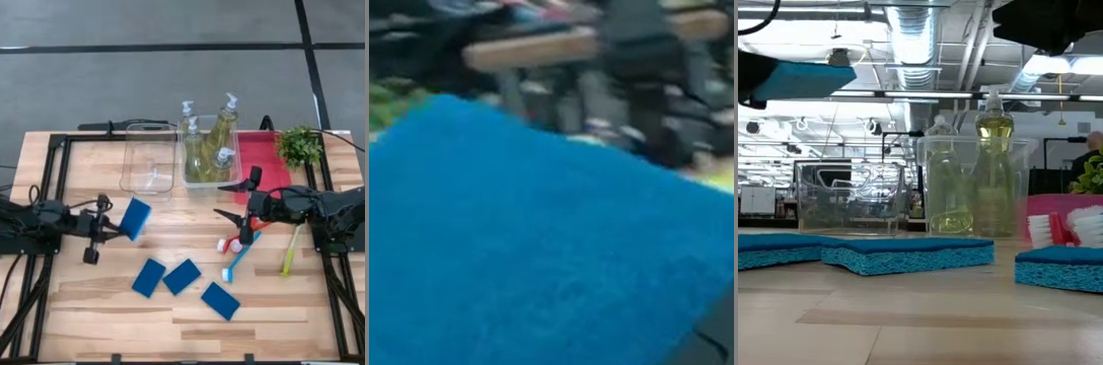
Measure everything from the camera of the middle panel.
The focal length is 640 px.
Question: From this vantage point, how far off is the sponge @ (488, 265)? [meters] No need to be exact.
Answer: Somewhere near 0.12 meters.

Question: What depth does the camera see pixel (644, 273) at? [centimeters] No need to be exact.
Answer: It's roughly 11 centimeters from the lens.

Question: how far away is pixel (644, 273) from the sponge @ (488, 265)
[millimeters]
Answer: Around 27 millimeters.

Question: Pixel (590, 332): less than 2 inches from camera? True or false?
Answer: False

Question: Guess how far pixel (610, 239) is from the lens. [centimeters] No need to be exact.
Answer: 12 centimeters from the camera.

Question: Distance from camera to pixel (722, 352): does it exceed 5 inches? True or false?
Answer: False

